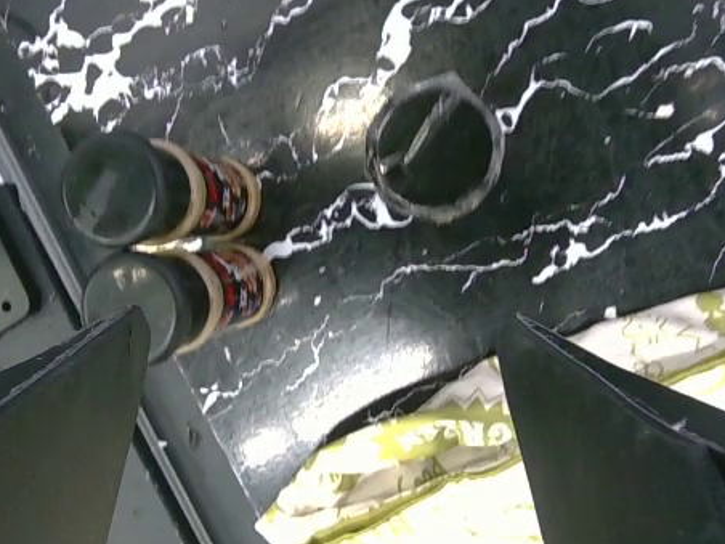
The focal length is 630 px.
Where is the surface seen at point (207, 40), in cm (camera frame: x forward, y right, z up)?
(30.4, -7.7, 11.5)

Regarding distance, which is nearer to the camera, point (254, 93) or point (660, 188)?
point (660, 188)

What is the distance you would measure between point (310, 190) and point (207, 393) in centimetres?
11.6

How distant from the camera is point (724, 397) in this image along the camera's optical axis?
242mm

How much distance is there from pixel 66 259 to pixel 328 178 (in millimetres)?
152

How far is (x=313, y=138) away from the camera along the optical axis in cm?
30.0

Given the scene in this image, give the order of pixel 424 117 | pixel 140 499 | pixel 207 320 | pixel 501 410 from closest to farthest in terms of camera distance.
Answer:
1. pixel 424 117
2. pixel 207 320
3. pixel 501 410
4. pixel 140 499

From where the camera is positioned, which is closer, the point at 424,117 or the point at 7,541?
the point at 7,541

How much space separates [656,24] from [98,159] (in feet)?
0.773

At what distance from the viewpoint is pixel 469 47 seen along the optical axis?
0.935ft

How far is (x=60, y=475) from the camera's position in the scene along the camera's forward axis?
102 mm

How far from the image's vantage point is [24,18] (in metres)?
0.320

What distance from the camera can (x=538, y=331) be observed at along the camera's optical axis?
0.422 feet

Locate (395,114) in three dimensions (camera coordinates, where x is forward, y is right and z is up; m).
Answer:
(0.187, 0.010, 0.047)

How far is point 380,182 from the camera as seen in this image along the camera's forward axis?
190 millimetres

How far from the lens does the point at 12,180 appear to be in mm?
328

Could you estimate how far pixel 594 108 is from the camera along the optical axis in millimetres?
279

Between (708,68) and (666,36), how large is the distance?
0.022 metres

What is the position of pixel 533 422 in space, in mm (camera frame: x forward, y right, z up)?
(128, 34, -30)

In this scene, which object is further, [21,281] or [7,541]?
[21,281]

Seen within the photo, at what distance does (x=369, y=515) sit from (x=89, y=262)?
19.4 cm

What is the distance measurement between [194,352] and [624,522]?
260 millimetres

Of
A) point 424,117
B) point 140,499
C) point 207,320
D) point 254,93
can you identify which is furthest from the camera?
point 140,499
